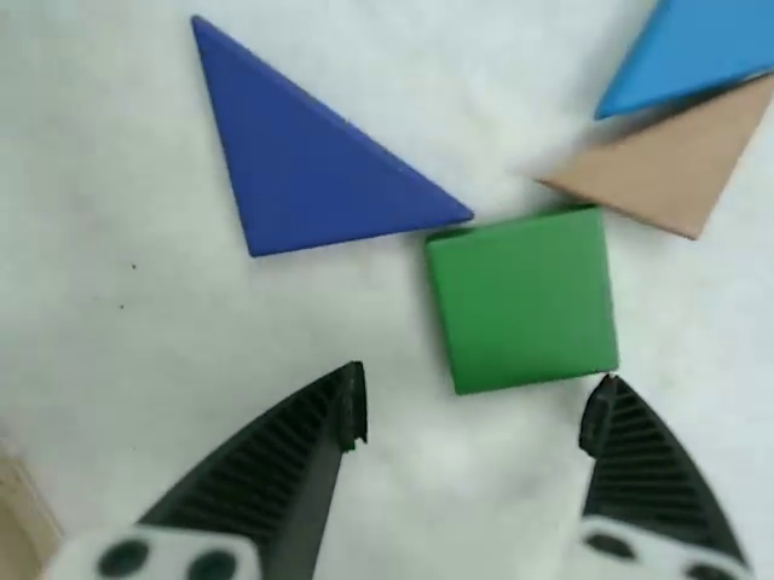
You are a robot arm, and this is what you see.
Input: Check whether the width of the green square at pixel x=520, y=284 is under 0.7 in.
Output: No.
